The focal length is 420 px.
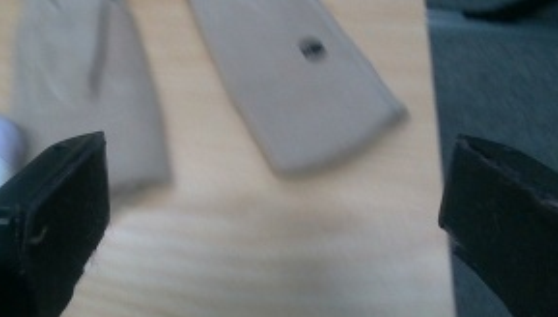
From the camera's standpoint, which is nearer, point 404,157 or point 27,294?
point 27,294

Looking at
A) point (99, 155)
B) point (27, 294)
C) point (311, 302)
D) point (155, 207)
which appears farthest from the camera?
point (155, 207)

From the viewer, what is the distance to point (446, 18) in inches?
49.46

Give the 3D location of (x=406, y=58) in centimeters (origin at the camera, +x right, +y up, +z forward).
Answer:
(8.1, 6.4, 27.6)

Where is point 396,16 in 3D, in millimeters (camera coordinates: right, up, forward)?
(82, 100, 300)

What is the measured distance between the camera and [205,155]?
0.747 ft

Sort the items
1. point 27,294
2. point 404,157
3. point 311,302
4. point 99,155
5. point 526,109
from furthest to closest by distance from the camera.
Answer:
point 526,109 → point 404,157 → point 311,302 → point 99,155 → point 27,294

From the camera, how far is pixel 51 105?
0.238 meters

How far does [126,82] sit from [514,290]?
22.5 cm

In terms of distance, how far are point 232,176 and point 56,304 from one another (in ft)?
0.500

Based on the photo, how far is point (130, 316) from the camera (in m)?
0.180

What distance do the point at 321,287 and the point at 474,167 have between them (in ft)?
0.397

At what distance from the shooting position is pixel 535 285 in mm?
74

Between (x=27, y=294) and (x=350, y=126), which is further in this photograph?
(x=350, y=126)

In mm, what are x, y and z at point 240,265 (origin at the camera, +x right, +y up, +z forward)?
(-18, -49, 195)

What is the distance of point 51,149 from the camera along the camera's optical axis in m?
0.081

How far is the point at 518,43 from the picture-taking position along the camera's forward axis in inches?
47.45

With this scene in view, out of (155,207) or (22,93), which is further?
(22,93)

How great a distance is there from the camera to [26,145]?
22.3 centimetres

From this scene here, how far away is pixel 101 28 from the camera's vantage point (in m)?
0.259

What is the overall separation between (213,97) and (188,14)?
0.085m

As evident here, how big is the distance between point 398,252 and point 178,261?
0.102 metres

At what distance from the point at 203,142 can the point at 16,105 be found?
123 millimetres
